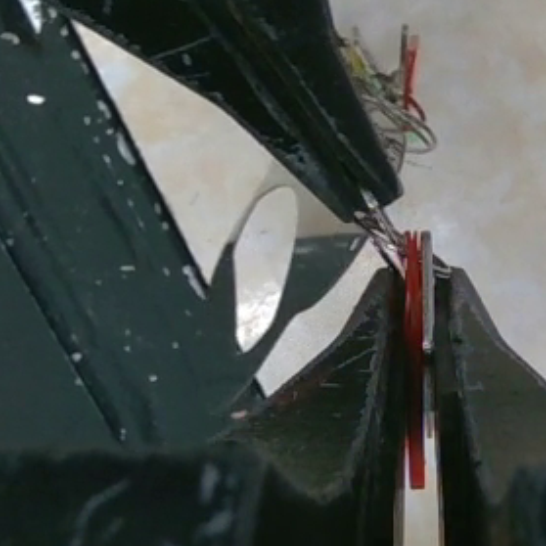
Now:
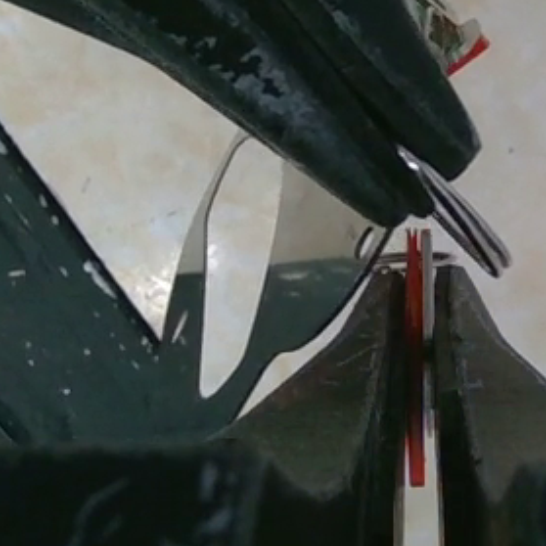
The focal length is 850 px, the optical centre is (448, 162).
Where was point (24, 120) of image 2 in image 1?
[151, 138]
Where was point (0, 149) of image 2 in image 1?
[130, 160]
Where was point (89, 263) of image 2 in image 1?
[187, 267]
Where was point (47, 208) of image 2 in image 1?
[160, 215]
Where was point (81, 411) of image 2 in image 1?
[163, 398]
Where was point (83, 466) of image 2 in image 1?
on the gripper
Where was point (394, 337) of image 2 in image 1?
on the gripper
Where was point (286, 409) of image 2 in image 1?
on the gripper
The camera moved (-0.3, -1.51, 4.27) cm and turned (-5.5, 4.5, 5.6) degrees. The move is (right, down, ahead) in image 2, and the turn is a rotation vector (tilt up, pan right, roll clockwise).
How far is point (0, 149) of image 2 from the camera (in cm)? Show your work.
Same point in image 1: (130, 160)
Lens distortion: small
Corrected for the turn = (130, 160) rotated by (5.5, -4.5, -5.6) degrees = (48, 112)
Parallax in x = 48 - 0 = 48 px
Pixels from centre = 48 - 448 = -400 px
Depth = (focal length × move right - pixels from centre × move ahead) / parallax = (850 × (-0.3) - (-400) × 4.27) / 48 = (-255 - (-1708)) / 48 = 1453 / 48 = 30.3 cm
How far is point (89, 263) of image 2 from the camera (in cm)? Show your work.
Same point in image 1: (187, 267)
Lens distortion: small
Corrected for the turn = (187, 267) rotated by (5.5, -4.5, -5.6) degrees = (123, 215)
Parallax in y = 215 - 263 = -48 px
Pixels from centre = 215 - 162 = 53 px
Depth = (focal length × move down - pixels from centre × move ahead) / parallax = (850 × (-1.51) - 53 × 4.27) / (-48) = (-1283.5 - 226.31) / (-48) = -1509.81 / (-48) = 31.5 cm
